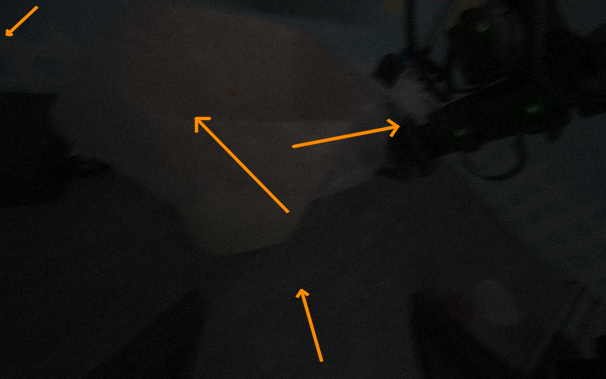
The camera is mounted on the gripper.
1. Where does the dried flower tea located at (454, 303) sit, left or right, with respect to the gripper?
Right.
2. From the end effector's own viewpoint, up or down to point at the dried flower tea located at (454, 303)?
Down.
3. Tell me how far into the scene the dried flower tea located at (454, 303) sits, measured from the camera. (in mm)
338 mm.
